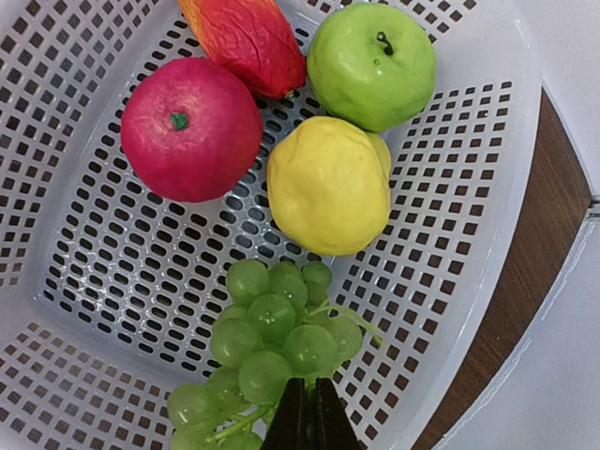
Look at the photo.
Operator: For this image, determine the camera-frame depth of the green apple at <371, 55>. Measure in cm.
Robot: Roughly 14.3 cm.
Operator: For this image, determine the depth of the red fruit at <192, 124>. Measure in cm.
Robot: Roughly 12.4 cm.
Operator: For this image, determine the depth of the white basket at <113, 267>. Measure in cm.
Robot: Roughly 17.8 cm.
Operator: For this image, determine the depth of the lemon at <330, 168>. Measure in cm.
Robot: Roughly 14.5 cm.
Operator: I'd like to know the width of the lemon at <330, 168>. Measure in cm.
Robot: Roughly 6.1 cm.
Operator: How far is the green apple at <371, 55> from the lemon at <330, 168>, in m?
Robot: Roughly 0.063 m.
